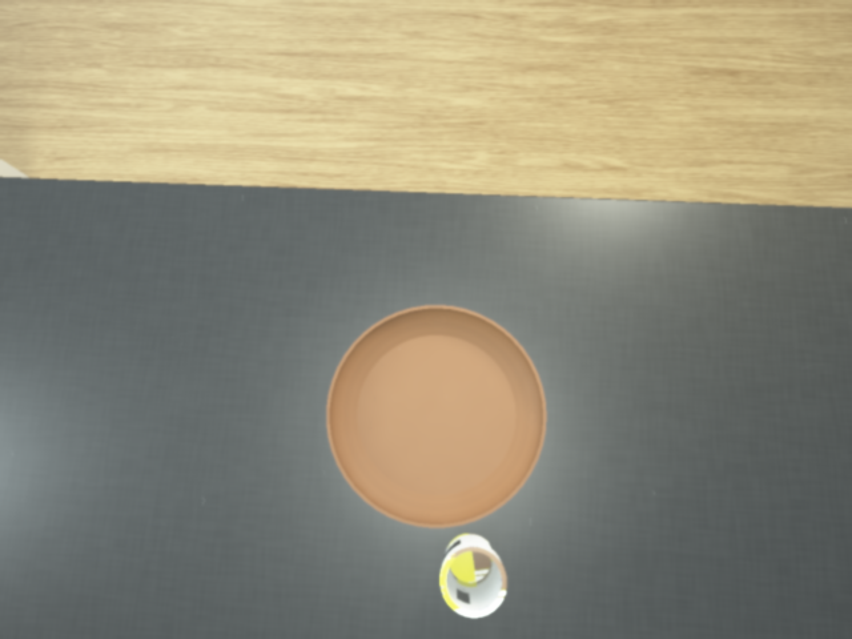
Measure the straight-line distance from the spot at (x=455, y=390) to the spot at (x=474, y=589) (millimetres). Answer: about 152 mm
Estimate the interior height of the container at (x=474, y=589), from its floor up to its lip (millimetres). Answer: about 74 mm
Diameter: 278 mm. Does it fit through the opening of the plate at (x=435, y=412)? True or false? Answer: false
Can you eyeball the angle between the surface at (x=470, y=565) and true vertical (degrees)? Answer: about 90°
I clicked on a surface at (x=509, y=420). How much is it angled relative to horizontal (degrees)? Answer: about 1°
